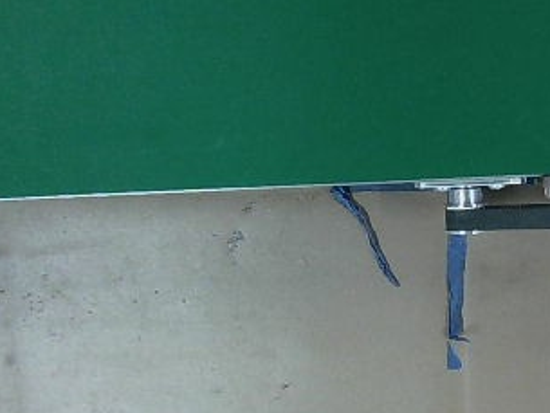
nearer the camera, the surface at (215, 27) or the surface at (71, 383) - the surface at (215, 27)
depth of the surface at (374, 367) - 44 cm
deeper of the surface at (38, 228) and the surface at (541, 69) - the surface at (38, 228)
